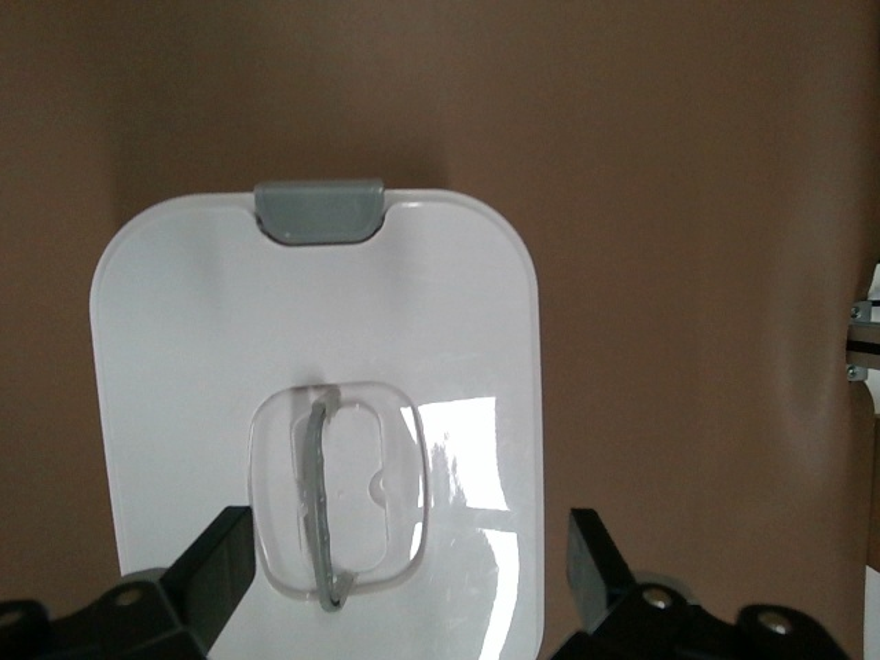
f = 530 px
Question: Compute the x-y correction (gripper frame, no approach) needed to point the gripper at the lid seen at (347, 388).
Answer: Move the gripper 0.043 m to the left and 0.022 m up.

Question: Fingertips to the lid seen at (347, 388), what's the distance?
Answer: About 0.138 m from the lid seen at (347, 388).

